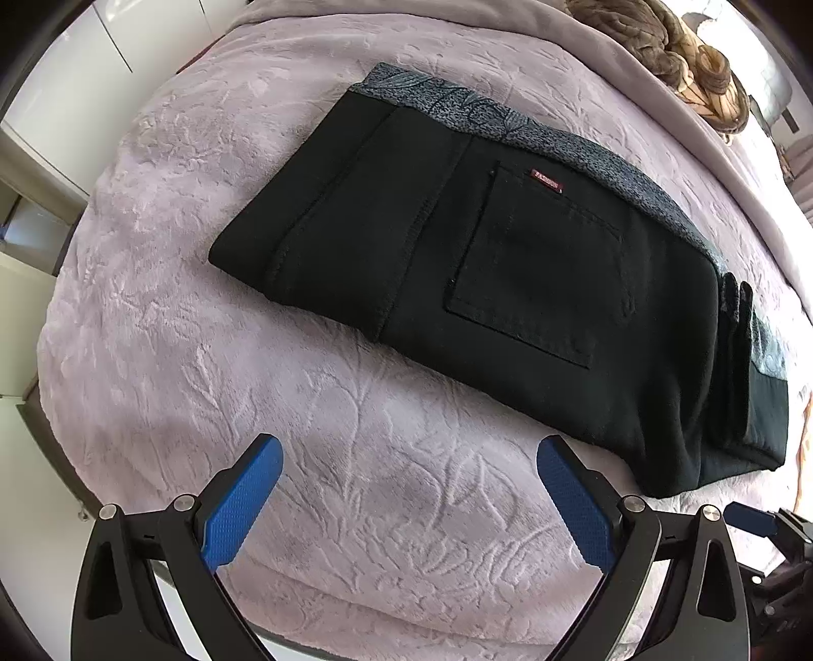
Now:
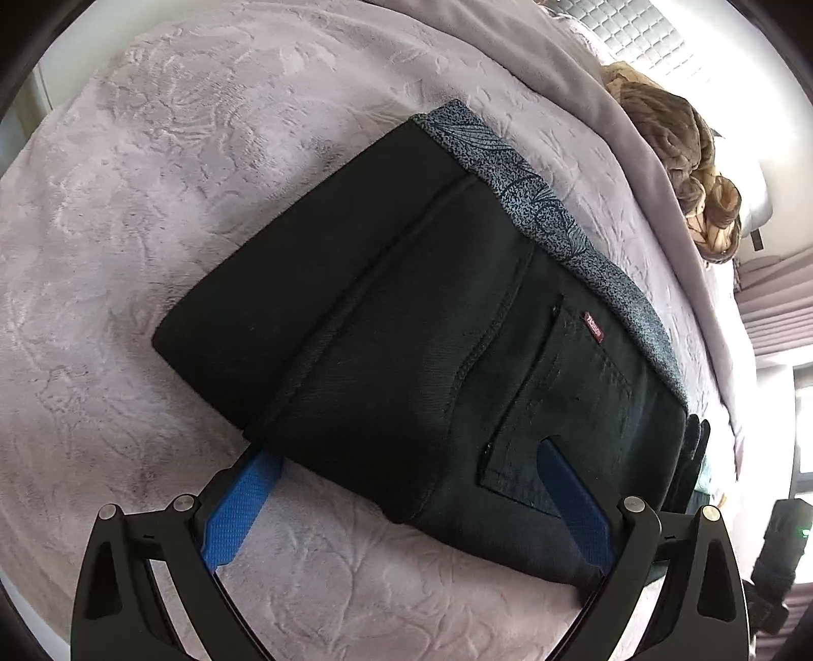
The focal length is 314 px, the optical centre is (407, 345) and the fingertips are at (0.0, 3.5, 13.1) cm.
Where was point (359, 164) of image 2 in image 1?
[320, 129]
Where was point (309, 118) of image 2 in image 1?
[282, 117]
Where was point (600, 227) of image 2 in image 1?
[552, 109]
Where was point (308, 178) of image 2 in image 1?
[292, 151]
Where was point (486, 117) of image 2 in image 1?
[414, 64]
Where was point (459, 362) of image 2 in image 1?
[409, 224]
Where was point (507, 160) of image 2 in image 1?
[430, 87]
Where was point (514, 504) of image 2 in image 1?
[494, 333]
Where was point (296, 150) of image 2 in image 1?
[279, 139]
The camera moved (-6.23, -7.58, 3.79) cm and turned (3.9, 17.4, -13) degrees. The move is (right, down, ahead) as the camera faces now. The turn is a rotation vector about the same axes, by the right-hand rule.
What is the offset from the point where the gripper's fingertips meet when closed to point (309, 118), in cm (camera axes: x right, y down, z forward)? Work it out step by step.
Same point in image 1: (282, 117)
Lens distortion: too large to triangulate
Estimated depth ≈ 14.7 cm
Right of the camera ≈ -6.0 cm
Down from the camera ≈ -13.8 cm
From the fingertips = (right, down, depth) - fingertips = (-6.0, -13.8, 14.7) - (0.0, 3.5, 13.1) = (-6.0, -17.3, 1.6) cm
Between the fingers? no
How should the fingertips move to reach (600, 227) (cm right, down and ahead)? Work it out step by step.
Same point in image 1: (552, 109)
Lens distortion: too large to triangulate
Estimated depth ≈ 24.3 cm
Right of the camera ≈ 18.6 cm
Down from the camera ≈ -11.3 cm
From the fingertips = (right, down, depth) - fingertips = (18.6, -11.3, 24.3) - (0.0, 3.5, 13.1) = (18.6, -14.8, 11.2) cm
Between the fingers? no
